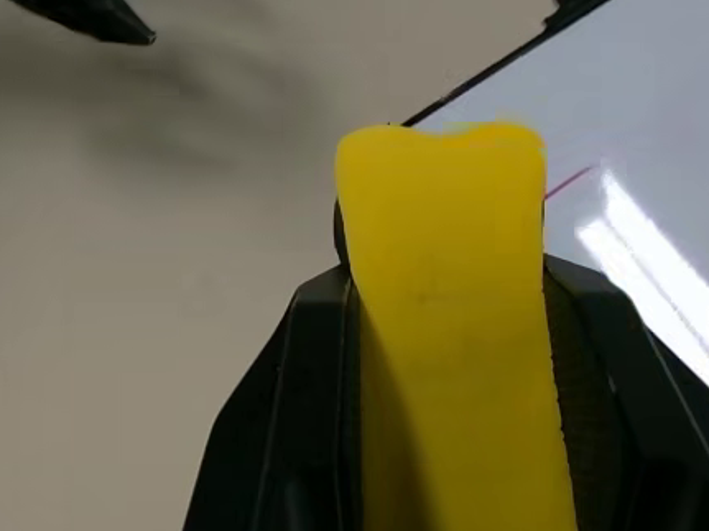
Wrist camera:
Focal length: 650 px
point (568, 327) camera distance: 7.9 centimetres
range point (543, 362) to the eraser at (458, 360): 1.1 centimetres
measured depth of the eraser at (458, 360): 8.4 centimetres
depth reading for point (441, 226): 8.9 centimetres
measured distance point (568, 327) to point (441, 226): 2.2 centimetres
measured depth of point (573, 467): 7.9 centimetres
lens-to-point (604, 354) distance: 6.9 centimetres
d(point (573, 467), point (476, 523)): 1.4 centimetres
